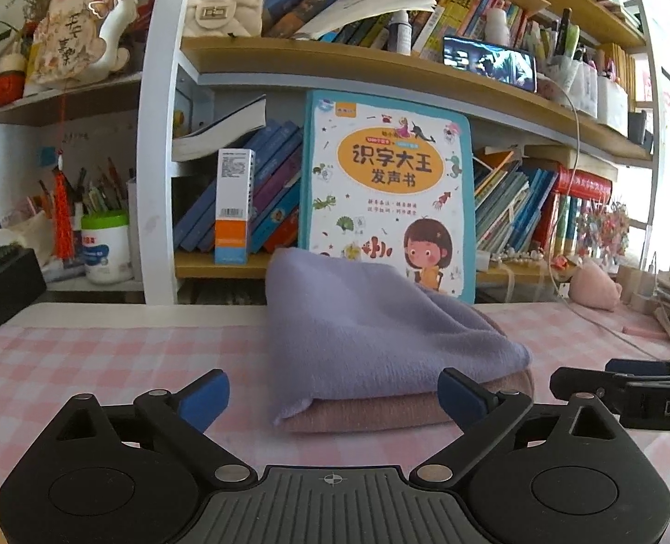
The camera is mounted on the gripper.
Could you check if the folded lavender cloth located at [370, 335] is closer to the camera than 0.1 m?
no
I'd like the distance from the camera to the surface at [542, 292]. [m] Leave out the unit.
0.505
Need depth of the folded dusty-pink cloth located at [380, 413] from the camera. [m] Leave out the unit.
0.200
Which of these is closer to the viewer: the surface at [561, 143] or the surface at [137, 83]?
surface at [137, 83]
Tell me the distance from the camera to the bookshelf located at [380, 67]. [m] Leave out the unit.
0.398
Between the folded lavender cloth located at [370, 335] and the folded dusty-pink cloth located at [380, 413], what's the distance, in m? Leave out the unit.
0.055
